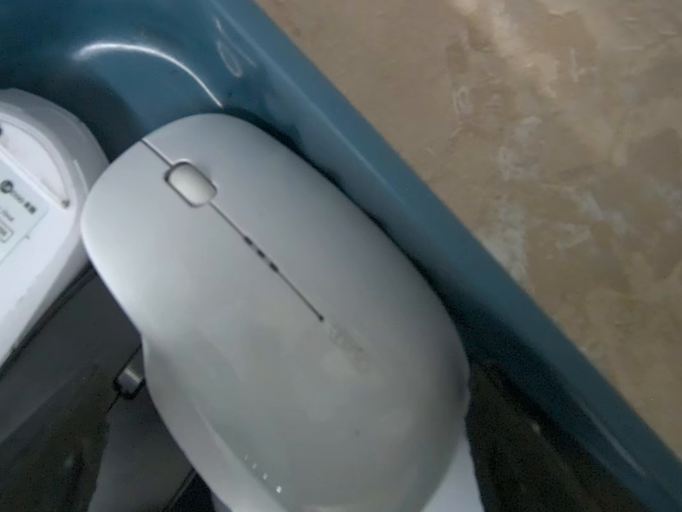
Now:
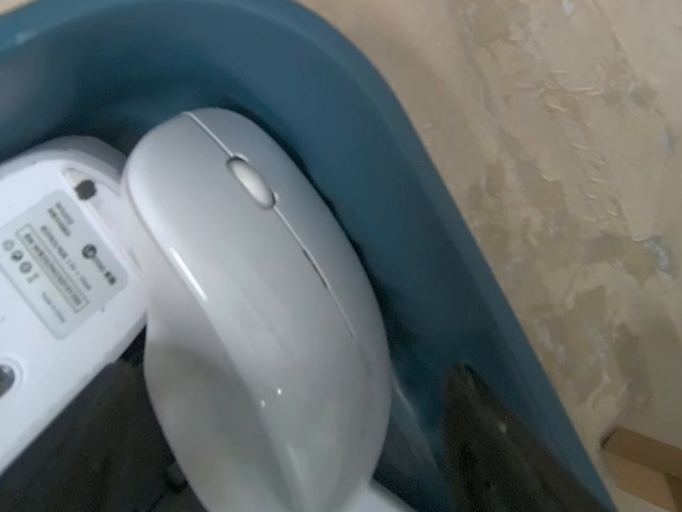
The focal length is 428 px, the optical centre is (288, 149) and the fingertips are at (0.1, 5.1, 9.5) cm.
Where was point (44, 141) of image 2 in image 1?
out of view
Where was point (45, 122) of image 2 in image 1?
out of view
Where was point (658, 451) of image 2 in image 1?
out of view
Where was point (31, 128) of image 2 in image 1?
out of view
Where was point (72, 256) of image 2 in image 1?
out of view
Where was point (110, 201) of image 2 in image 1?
[19, 139]
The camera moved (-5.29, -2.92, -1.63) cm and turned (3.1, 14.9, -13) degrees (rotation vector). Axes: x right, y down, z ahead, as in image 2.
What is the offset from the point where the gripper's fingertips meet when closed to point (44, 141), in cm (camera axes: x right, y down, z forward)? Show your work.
Same point in image 1: out of view, so can't triangulate
Depth by eye ≈ 11.0 cm
Right of the camera = (x - centre x) × depth / focal length = (44 - 288) × 11.0 / 428 = -6.3 cm
Down from the camera = (y - centre y) × depth / focal length = (141 - 149) × 11.0 / 428 = -0.2 cm
From the fingertips = (right, down, depth) - fingertips = (-6.3, -0.2, 11.0) - (0.1, 5.1, 9.5) = (-6.4, -5.3, 1.5) cm
If I closed now, would that point be between the fingertips? no
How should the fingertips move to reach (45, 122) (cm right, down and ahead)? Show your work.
Same point in image 1: out of view, so can't triangulate
Depth by eye ≈ 10.4 cm
Right of the camera = (x - centre x) × depth / focal length = (45 - 288) × 10.4 / 428 = -5.9 cm
Down from the camera = (y - centre y) × depth / focal length = (122 - 149) × 10.4 / 428 = -0.7 cm
From the fingertips = (right, down, depth) - fingertips = (-5.9, -0.7, 10.4) - (0.1, 5.1, 9.5) = (-6.0, -5.8, 0.9) cm
If I closed now, would that point be between the fingertips? no
